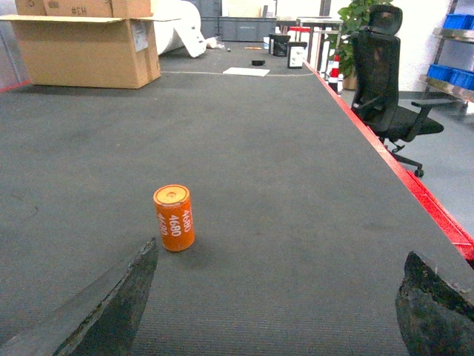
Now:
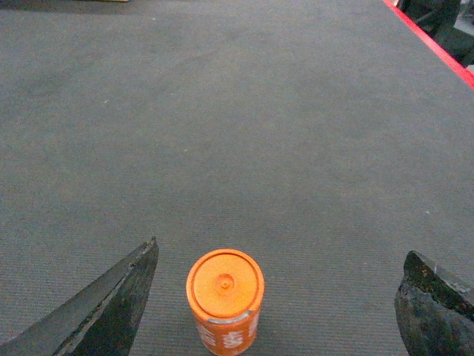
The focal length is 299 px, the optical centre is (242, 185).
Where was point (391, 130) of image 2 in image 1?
[302, 158]
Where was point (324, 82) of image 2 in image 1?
[266, 134]
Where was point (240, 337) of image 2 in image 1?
[178, 224]
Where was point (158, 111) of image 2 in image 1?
[152, 149]
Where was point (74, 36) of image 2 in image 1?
[98, 109]
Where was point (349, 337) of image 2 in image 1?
[243, 243]
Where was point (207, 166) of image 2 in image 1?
[179, 175]
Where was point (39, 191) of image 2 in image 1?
[75, 187]
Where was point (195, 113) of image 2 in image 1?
[176, 150]
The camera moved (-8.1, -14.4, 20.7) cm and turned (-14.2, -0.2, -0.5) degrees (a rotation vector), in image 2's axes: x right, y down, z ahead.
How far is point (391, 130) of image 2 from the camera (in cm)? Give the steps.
Match in image 1: (302, 158)
Lens distortion: small
Corrected for the turn = (302, 158) rotated by (14.2, 0.2, 0.5) degrees = (307, 80)
Disparity in x = 307 - 391 = -84 px
Pixels from centre = 307 - 242 = 65 px
Depth = (focal length · move right - pixels from centre · move ahead) / disparity = (299 · (-8.1) - 65 · 20.7) / (-84) = (-2421.9 - 1345.5) / (-84) = -3767.4 / (-84) = 44.9 cm
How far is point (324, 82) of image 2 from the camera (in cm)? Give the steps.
Match in image 1: (266, 134)
Lens distortion: small
Corrected for the turn = (266, 134) rotated by (14.2, 0.2, 0.5) degrees = (270, 53)
Disparity in x = 270 - 324 = -54 px
Pixels from centre = 270 - 242 = 28 px
Depth = (focal length · move right - pixels from centre · move ahead) / disparity = (299 · (-8.1) - 28 · 20.7) / (-54) = (-2421.9 - 579.6) / (-54) = -3001.5 / (-54) = 55.6 cm
